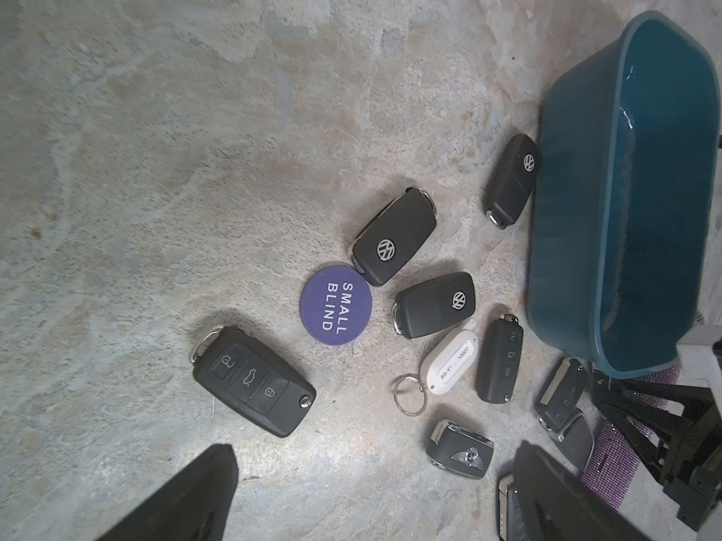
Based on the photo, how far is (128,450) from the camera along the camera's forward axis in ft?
0.498

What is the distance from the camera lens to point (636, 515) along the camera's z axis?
0.375m

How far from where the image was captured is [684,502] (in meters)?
0.227

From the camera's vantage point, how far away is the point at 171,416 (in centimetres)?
15.9

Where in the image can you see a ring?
(420, 402)

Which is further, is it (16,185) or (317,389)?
(317,389)

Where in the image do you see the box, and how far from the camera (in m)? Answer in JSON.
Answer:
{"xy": [627, 199], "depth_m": 0.315}

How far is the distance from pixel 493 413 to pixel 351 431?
0.440 feet

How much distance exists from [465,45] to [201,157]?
0.636 feet

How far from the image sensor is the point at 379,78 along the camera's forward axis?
196 mm

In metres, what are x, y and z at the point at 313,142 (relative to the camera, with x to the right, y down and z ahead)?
(-0.027, -0.069, 0.181)

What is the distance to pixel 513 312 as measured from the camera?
25.8 centimetres

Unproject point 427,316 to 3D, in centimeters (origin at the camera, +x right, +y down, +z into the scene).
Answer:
(4.5, 3.0, 20.2)

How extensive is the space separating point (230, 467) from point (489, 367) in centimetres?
20.1

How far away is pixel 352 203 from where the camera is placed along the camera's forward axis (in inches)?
7.58

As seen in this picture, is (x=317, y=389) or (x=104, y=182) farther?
(x=317, y=389)

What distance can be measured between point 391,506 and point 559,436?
18.1 cm

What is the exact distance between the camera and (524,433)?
272 mm

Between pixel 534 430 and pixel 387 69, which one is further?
pixel 534 430
